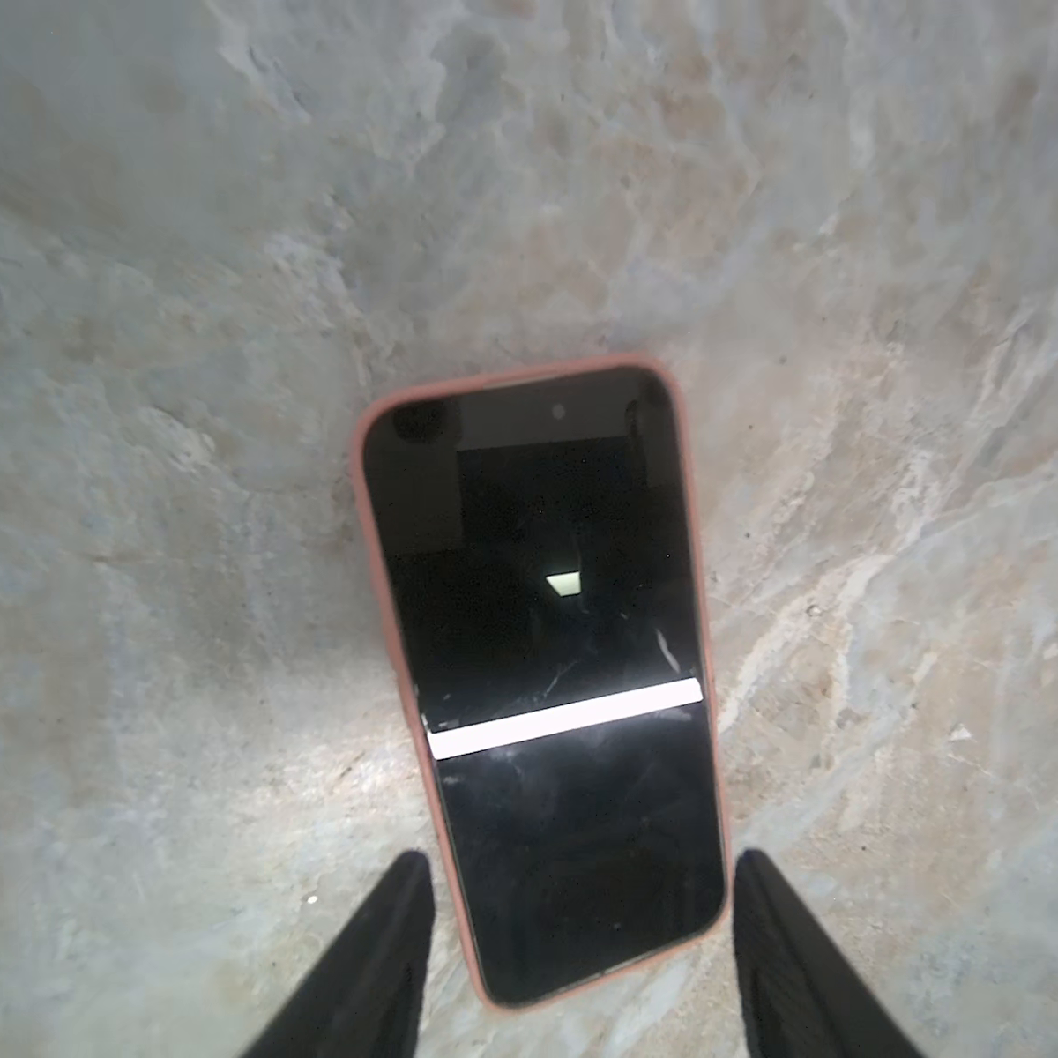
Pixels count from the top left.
Operator: Set the gripper width for the black phone at (546, 659): how wide is it? Report lengths in mm. No need to be exact.
Robot: about 75 mm
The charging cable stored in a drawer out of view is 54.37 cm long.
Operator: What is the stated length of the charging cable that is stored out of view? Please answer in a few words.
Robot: 54.37 cm
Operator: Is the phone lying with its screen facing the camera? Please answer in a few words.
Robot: Yes, it is.
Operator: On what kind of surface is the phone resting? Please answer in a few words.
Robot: A marbled, stone-like surface
Operator: How long would the black phone at (546, 659) be if I held it up to a ruler? Report lengths in mm. No need to be exact.
Robot: about 149 mm
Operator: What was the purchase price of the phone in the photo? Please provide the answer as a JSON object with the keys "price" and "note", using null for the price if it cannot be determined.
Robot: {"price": null, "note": "The purchase price cannot be determined from the photo."}
